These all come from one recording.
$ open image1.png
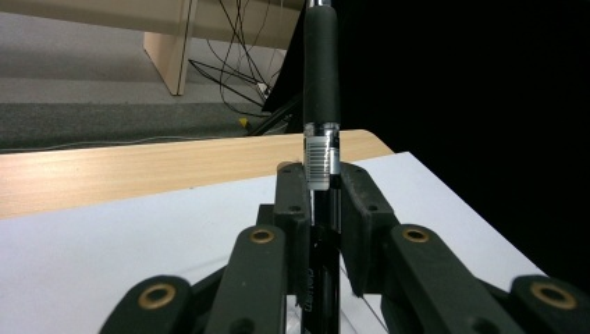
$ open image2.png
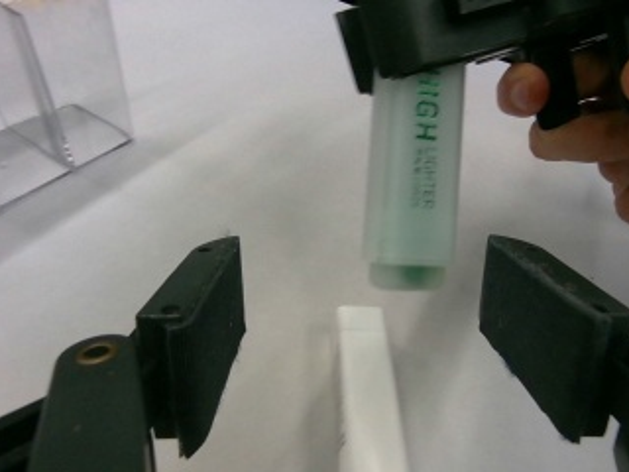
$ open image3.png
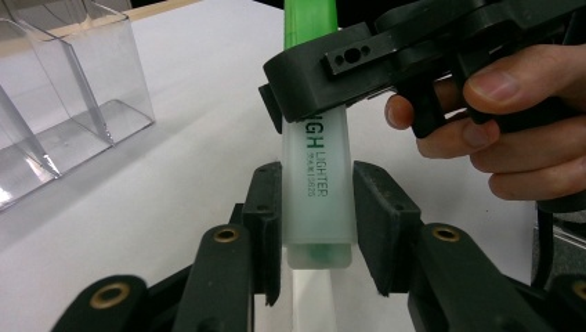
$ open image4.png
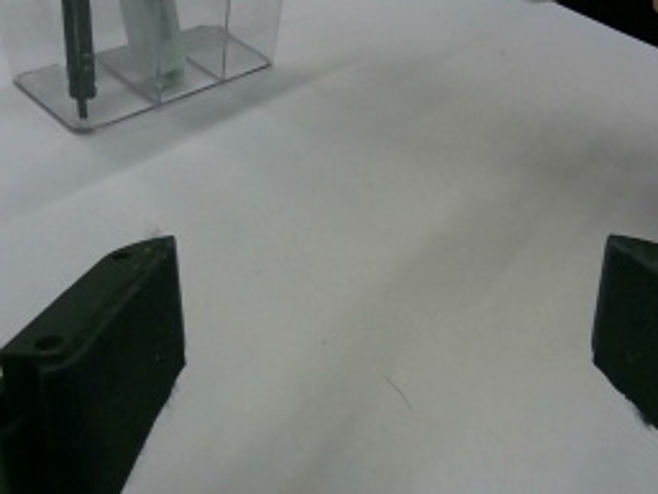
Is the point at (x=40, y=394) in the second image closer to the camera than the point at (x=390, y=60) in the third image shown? no
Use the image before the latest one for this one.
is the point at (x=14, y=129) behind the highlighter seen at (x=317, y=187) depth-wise yes
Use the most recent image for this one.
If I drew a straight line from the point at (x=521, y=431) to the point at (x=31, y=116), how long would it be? about 239 millimeters
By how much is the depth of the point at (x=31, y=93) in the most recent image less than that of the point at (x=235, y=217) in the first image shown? 44 millimeters
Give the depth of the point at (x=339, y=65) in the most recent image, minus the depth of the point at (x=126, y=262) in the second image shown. 144 millimeters
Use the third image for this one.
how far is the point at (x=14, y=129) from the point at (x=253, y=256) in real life about 183 millimeters
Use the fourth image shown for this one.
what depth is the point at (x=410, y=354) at about 197 millimeters
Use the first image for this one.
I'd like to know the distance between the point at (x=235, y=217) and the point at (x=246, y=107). about 1648 millimeters
